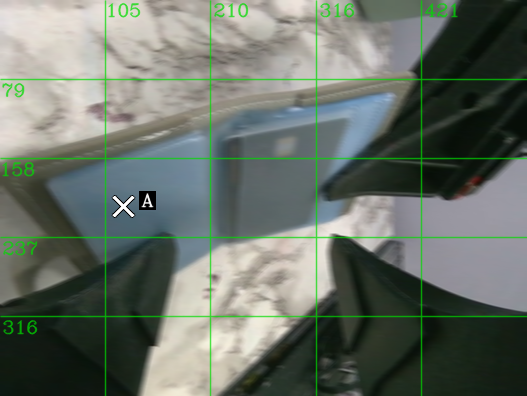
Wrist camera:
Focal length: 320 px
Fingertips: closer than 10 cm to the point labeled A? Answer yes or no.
Yes
